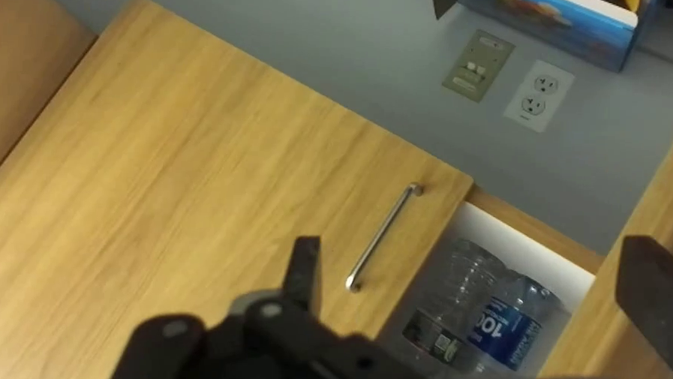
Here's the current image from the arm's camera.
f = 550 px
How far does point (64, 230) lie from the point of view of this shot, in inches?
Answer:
~22.4 in
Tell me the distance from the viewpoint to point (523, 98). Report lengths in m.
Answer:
~0.875 m
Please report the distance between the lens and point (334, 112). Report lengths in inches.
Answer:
~20.9 in
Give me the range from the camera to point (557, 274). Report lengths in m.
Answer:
~0.519 m
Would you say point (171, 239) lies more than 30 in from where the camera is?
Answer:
no
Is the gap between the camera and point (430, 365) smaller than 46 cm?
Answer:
no
